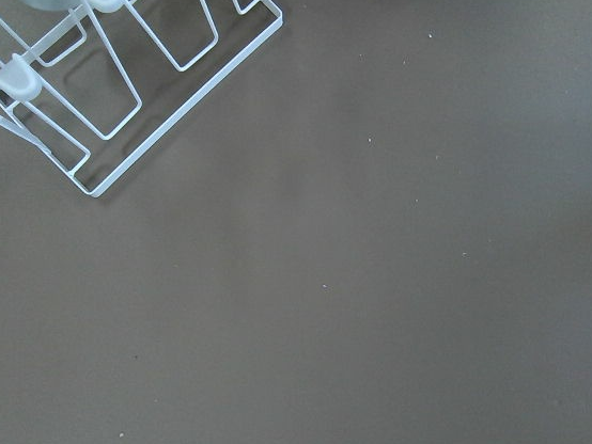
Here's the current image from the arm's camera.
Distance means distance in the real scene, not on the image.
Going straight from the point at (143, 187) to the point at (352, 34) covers 8.9 inches.
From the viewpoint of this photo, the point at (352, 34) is 17.4 inches away.
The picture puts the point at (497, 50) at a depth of 17.4 inches.
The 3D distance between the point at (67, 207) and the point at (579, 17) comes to 18.9 inches.
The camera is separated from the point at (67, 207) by 16.5 inches.
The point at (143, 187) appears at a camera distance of 16.6 inches.
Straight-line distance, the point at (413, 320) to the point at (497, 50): 9.9 inches.
